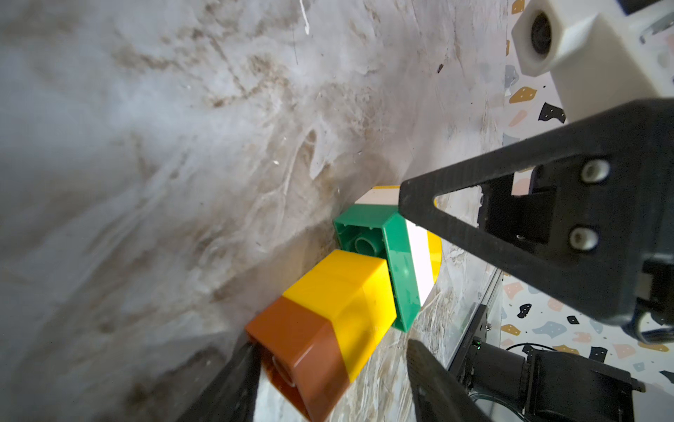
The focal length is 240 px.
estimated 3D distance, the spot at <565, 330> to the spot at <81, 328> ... 79.7 cm
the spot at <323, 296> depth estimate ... 9.7 cm
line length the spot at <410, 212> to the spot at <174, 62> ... 10.1 cm
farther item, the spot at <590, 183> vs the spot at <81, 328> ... the spot at <590, 183>
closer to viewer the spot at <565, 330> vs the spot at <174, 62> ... the spot at <174, 62>
